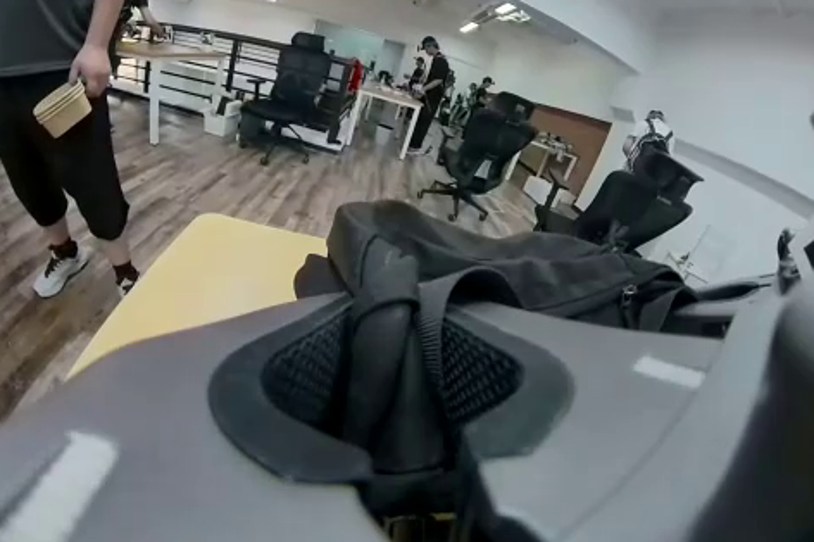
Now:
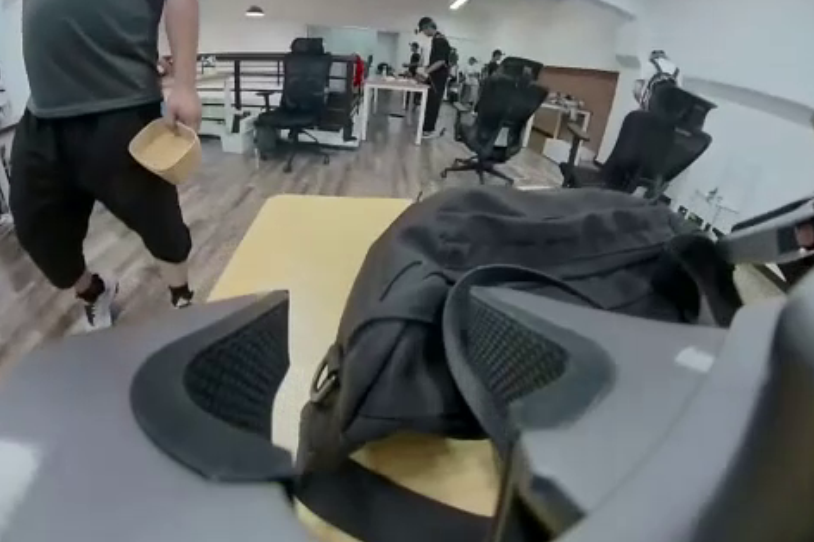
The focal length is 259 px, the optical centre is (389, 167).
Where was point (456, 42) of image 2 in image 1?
[457, 65]
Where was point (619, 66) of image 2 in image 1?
[614, 118]
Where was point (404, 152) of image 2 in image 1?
[386, 165]
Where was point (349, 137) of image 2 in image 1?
[333, 140]
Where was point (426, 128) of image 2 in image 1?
[413, 144]
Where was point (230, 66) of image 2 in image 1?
[228, 46]
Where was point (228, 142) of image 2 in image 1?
[211, 122]
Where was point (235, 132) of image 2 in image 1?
[220, 113]
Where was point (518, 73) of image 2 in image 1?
[510, 110]
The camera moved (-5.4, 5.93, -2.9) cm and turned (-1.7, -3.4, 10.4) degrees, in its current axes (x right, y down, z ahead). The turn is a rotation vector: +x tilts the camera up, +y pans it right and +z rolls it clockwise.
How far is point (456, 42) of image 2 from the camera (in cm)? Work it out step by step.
Match in image 1: (457, 65)
Lens distortion: too large to triangulate
Depth by eye ≈ 505.1 cm
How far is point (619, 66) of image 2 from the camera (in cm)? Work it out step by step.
Match in image 1: (614, 118)
Lens distortion: too large to triangulate
Depth by eye ≈ 301.4 cm
